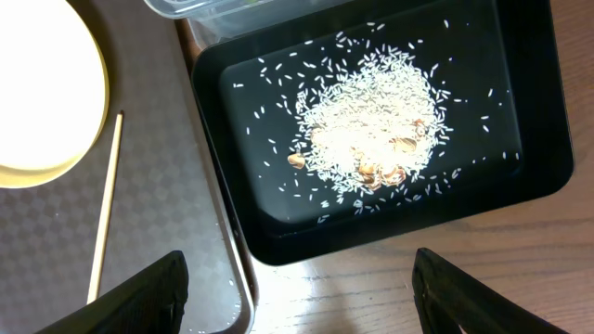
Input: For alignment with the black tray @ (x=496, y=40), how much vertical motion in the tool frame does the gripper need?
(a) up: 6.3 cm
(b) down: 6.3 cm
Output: a
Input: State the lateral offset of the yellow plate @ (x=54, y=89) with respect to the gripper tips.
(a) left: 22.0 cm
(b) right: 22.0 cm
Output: a
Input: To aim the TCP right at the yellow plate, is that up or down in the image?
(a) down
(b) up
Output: b
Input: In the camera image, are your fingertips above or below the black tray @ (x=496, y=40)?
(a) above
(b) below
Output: b
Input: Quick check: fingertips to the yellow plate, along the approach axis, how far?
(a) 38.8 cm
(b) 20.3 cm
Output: b
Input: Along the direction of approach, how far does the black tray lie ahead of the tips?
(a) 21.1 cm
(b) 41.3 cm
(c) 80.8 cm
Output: a
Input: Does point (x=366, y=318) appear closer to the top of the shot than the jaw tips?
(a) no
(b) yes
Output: a
